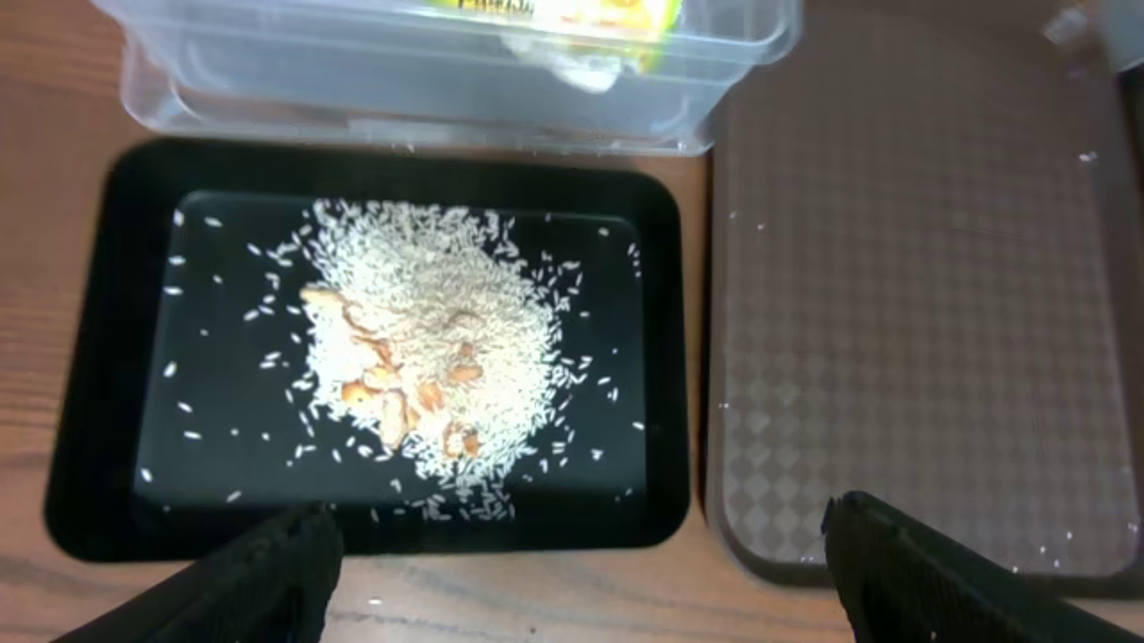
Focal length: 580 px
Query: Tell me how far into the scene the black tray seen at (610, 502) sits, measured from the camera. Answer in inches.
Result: Roughly 11.9 inches.
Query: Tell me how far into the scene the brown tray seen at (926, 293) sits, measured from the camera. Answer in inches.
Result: Roughly 14.2 inches.
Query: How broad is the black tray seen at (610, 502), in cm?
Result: Roughly 27.0 centimetres.
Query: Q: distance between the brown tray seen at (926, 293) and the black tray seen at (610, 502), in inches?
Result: Roughly 9.4 inches.
